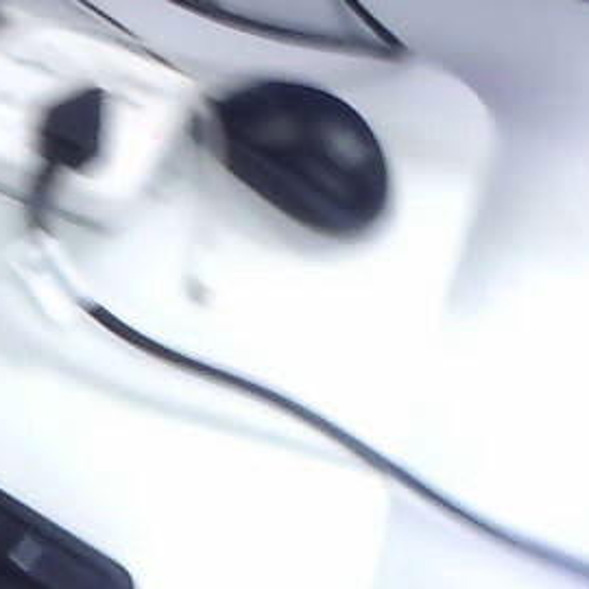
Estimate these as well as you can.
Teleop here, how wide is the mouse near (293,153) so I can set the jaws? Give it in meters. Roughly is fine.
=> 0.06 meters.
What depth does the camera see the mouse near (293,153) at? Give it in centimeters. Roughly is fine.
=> 47 centimeters.
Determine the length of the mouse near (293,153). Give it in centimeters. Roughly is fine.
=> 10 centimeters.
